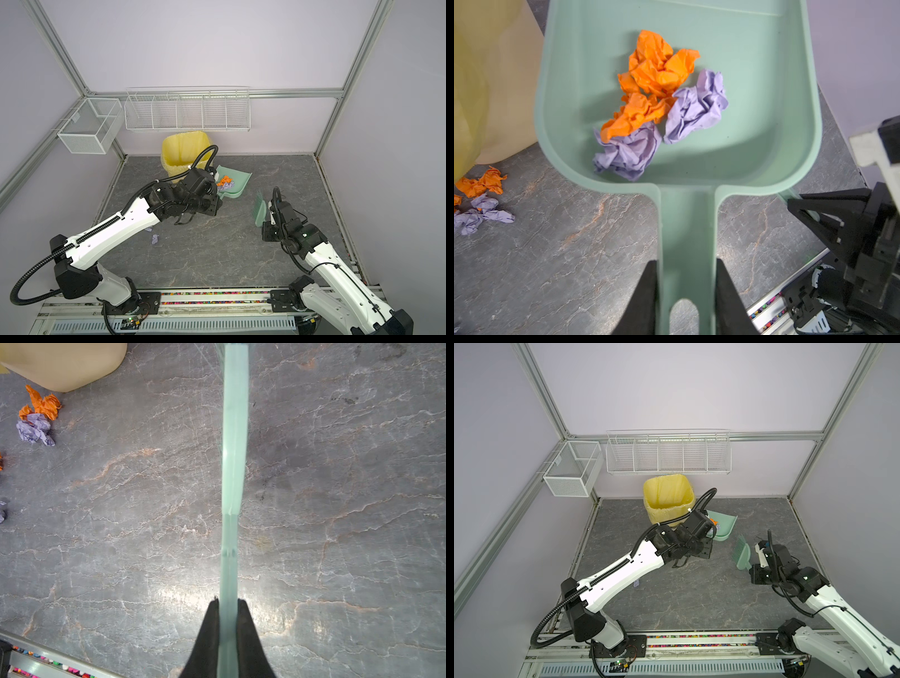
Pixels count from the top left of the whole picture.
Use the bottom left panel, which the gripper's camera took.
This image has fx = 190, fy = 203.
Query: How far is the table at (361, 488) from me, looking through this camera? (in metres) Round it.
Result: Close to 0.20 m.
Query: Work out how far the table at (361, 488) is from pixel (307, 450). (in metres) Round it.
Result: approx 0.07 m
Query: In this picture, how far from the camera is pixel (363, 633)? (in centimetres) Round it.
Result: Pixel (363, 633) sits about 19 cm away.
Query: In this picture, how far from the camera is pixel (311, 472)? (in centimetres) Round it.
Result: About 22 cm from the camera.
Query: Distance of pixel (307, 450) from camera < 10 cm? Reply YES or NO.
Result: NO
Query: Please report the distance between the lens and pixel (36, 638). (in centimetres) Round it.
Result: 32 cm.
